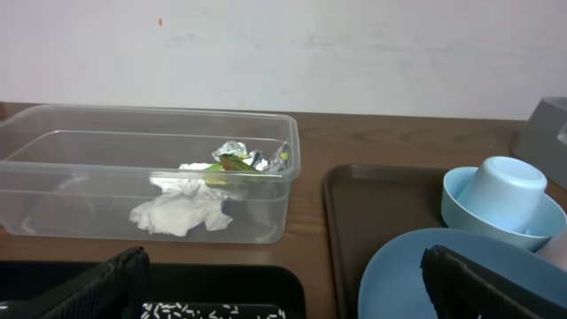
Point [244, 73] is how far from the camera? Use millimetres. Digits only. 567
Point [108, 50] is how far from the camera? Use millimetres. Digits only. 534
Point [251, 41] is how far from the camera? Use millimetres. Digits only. 535
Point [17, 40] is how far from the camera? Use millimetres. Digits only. 519
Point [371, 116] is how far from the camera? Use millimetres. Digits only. 617
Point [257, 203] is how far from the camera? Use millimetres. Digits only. 274
